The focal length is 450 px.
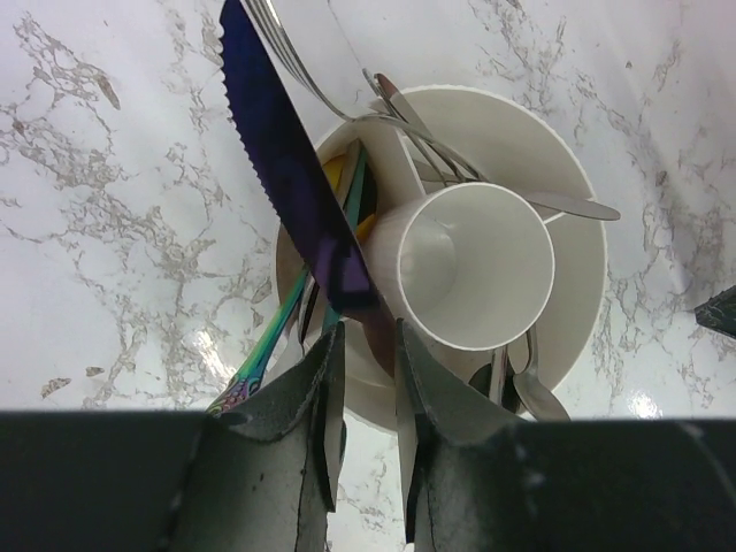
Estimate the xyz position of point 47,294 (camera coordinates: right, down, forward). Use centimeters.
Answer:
(-17.6, 0.9, 24.1)

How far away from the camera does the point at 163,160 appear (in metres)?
0.250

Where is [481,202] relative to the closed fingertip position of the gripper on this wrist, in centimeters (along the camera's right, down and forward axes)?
(4.6, -5.0, 4.1)

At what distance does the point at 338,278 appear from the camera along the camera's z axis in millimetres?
144

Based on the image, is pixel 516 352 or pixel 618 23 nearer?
pixel 516 352

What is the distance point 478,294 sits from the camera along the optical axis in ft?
0.729

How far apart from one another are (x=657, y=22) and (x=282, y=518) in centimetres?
39.2

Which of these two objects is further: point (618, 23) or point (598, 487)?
point (618, 23)

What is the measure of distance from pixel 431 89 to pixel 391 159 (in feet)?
0.109

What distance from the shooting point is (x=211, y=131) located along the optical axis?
25.5 centimetres

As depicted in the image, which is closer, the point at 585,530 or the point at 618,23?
the point at 585,530

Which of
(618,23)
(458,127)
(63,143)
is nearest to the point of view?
(458,127)

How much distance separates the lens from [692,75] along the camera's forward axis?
0.322 metres

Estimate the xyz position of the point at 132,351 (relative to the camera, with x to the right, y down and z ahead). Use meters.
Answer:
(-0.136, 0.041, 0.251)

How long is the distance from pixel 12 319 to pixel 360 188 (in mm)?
199

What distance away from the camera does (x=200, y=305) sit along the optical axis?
0.258 meters

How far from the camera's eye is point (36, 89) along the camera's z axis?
0.772ft

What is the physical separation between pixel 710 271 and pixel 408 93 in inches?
11.27

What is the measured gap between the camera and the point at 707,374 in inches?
13.30

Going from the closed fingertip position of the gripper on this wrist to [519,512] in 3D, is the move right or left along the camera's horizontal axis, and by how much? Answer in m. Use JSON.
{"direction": "right", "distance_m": 0.016}

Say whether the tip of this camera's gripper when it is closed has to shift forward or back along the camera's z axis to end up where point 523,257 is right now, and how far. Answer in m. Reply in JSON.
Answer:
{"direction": "forward", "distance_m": 0.038}

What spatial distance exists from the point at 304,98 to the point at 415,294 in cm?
13.3

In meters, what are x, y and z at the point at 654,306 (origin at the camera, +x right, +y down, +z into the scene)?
(0.203, 0.021, 0.325)

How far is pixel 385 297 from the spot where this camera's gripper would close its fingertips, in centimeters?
2.4

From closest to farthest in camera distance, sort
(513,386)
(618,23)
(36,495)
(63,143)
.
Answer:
(36,495) < (513,386) < (63,143) < (618,23)

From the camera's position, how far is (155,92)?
0.812 ft

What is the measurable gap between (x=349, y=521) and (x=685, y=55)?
0.396 meters
